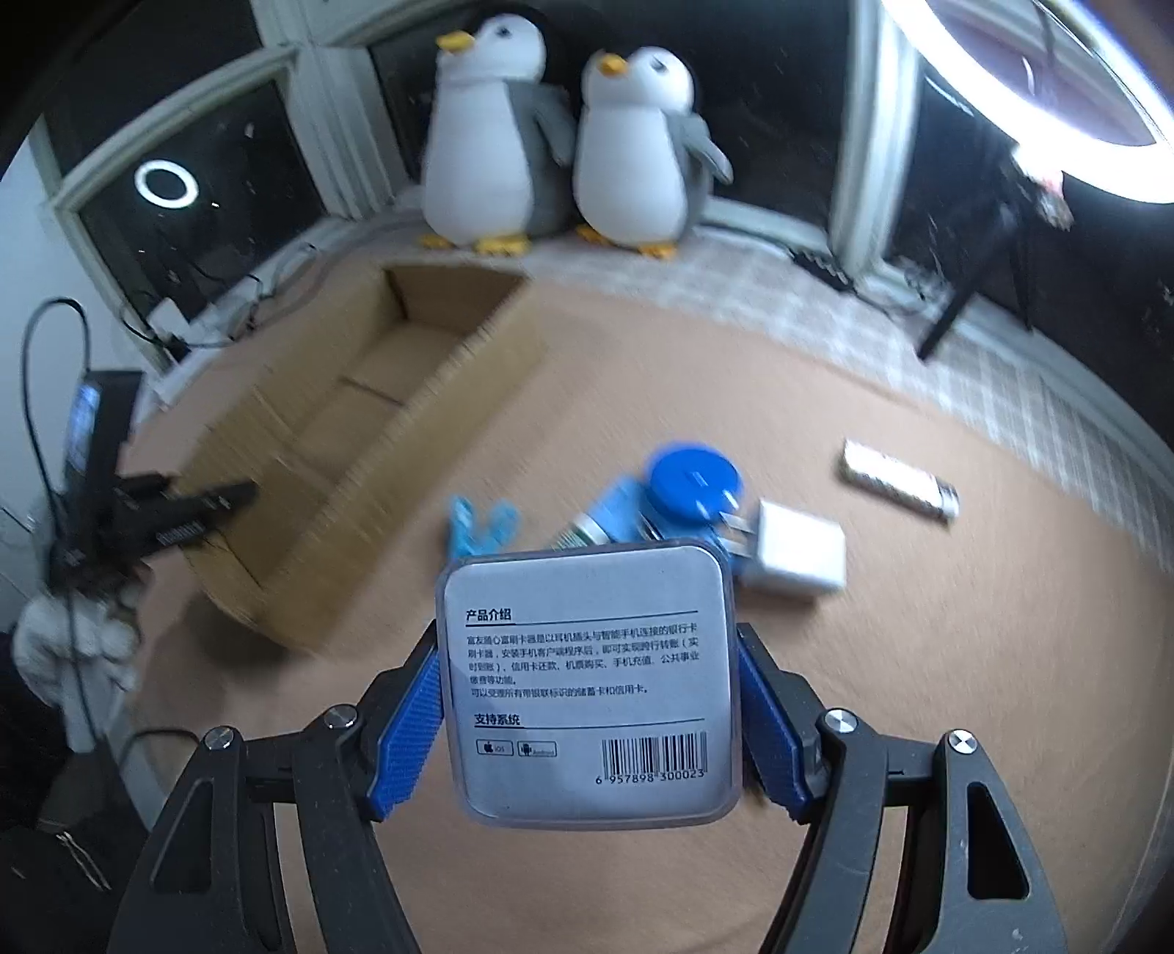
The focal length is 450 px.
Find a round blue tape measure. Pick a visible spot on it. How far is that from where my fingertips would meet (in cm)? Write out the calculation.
Where the fingertips would meet: pixel (593, 634), depth ≈ 12.9 cm
Round blue tape measure: pixel (695, 485), depth ≈ 22.4 cm
Ahead = object depth - fingertip depth = 22.4 - 12.9 = 9.5 cm
Right of the fingertips ≈ 5.2 cm
Down from the fingertips ≈ -4.9 cm
Total distance = √(ahead² + right² + down²) = √(9.5² + 5.2² + (-4.9)²) = 11.9 cm
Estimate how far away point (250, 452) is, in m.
0.272
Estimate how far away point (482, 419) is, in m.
0.270
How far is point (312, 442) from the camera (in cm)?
29.4
